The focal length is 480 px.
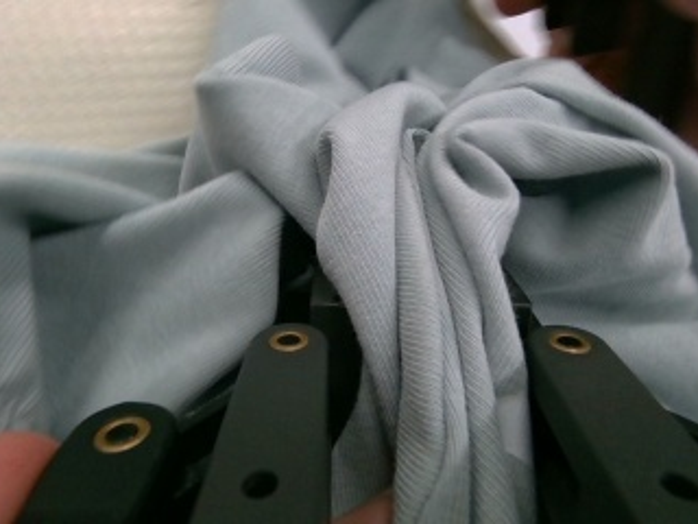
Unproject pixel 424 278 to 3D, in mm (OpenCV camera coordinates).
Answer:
(12, 3, 76)

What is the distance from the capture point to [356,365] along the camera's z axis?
8.2 centimetres

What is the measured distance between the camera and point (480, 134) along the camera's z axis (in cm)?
9.0

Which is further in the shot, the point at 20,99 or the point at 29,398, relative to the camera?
the point at 20,99

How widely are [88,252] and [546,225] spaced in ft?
0.324

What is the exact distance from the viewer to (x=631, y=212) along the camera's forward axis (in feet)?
0.294

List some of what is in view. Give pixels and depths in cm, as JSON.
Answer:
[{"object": "cloth", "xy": [413, 219], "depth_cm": 8.2}]

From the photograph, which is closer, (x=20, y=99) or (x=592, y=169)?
(x=592, y=169)

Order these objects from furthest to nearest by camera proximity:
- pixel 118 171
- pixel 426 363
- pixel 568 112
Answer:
pixel 118 171, pixel 568 112, pixel 426 363

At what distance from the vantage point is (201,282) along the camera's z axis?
3.74 inches

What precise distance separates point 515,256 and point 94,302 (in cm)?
8.9

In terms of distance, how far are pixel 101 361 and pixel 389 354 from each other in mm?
61

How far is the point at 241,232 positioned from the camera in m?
0.097

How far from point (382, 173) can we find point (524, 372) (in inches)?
1.58

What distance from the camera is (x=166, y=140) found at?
160 millimetres

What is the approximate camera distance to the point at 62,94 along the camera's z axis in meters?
0.162

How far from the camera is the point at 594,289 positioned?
9.3cm

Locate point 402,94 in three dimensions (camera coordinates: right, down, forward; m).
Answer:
(0.011, -0.034, 0.095)
